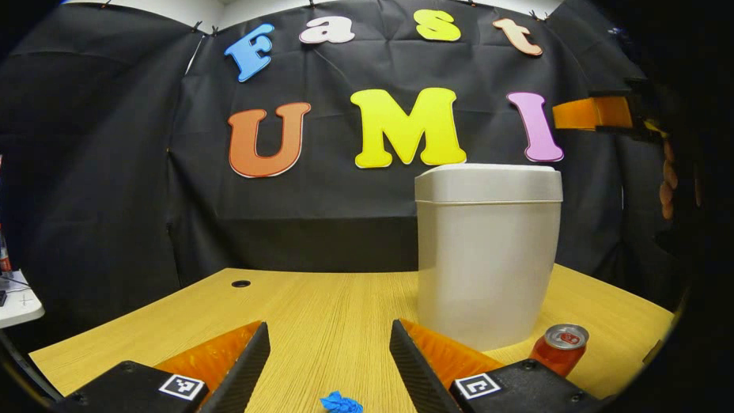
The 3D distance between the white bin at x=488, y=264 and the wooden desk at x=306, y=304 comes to 37 cm.
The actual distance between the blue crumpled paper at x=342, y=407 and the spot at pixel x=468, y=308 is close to 19 cm.
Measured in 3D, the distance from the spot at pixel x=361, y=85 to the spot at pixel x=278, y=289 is 71 cm.
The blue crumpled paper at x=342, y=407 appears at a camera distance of 16 cm.
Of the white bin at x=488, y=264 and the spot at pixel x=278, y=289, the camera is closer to the white bin at x=488, y=264.
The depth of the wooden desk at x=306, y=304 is 47 cm.
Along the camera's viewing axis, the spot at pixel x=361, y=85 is 72 cm out.
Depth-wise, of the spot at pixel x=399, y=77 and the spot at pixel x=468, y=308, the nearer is the spot at pixel x=468, y=308.
